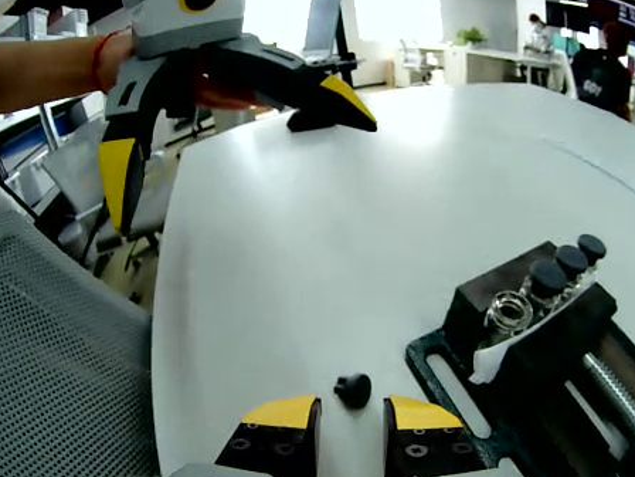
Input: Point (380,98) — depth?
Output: 66.1 cm.
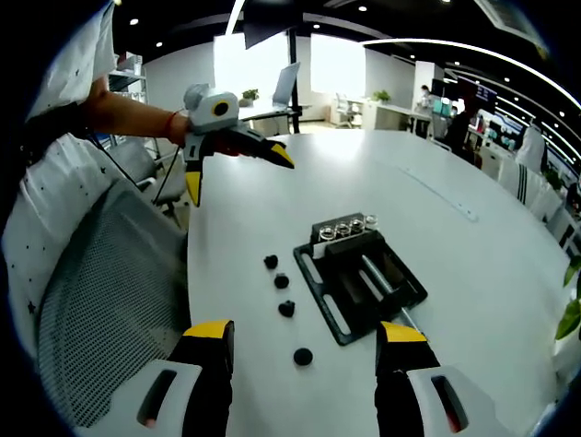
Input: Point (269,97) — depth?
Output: 377.4 cm.
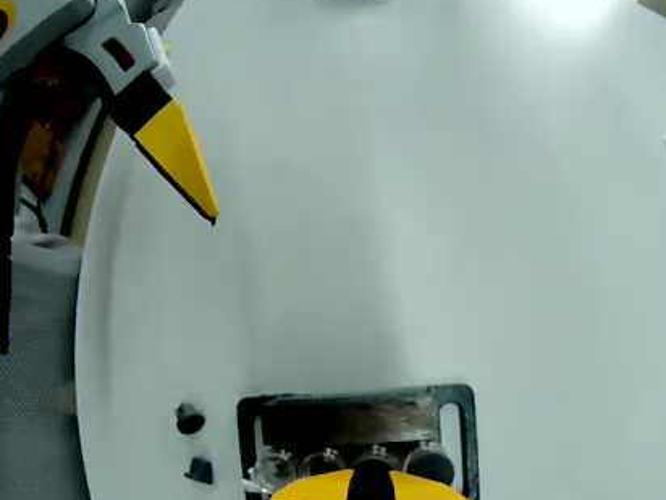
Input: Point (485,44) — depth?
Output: 28.4 cm.
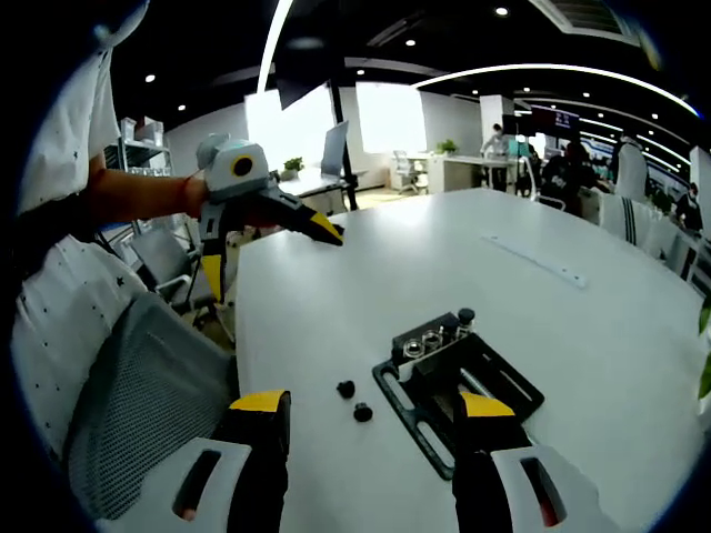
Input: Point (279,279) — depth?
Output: 47.6 cm.
